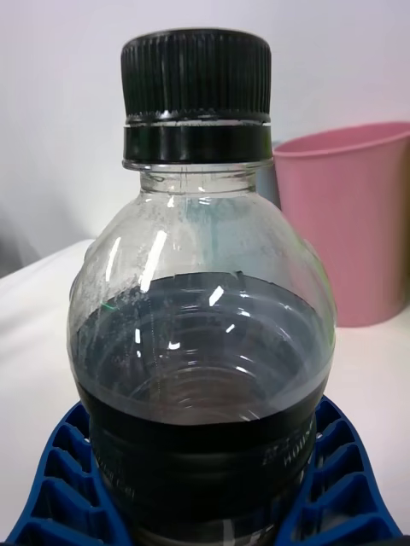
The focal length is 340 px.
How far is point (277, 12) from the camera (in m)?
0.456
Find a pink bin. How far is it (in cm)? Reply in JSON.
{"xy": [346, 230], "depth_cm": 37.8}
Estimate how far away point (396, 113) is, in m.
0.425
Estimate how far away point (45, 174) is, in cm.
110.6
